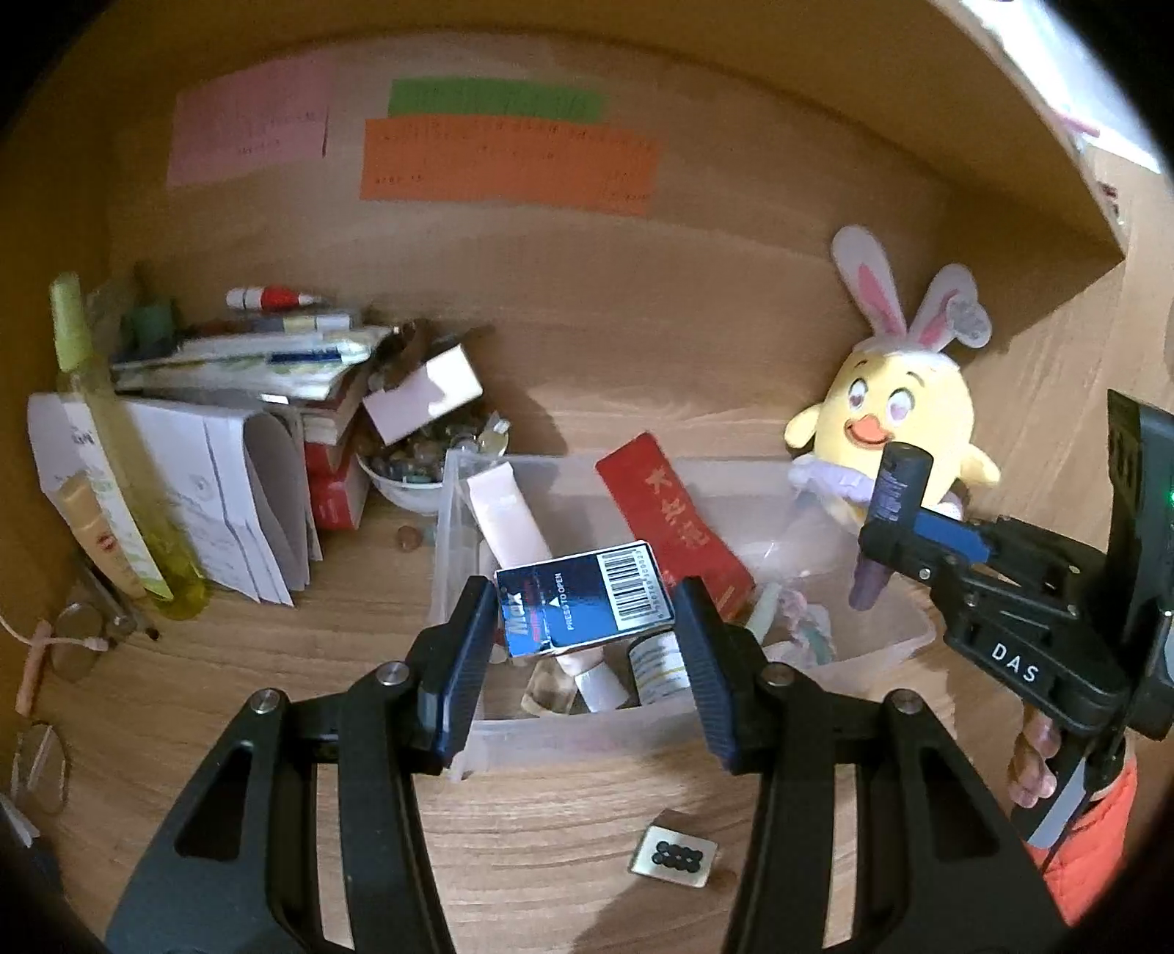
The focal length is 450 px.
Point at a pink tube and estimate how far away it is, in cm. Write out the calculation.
Position in the image: (511, 520)
Endpoints: (481, 531), (529, 509)
Size in the image = sqrt((529 - 481)^2 + (531 - 509)^2) = 53 px
Physical size ≈ 2.9 cm
Distance from the camera = focal length * physical size / size in the image = 450 * 2.9 / 53 = 24.6 cm
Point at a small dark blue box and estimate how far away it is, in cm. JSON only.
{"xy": [584, 606], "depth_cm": 11.8}
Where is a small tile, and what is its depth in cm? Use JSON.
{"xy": [673, 856], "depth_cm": 14.3}
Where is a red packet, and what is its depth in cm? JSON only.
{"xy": [679, 528], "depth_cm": 26.6}
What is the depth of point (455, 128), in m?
0.229
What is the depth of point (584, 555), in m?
0.127
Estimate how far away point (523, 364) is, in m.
0.348
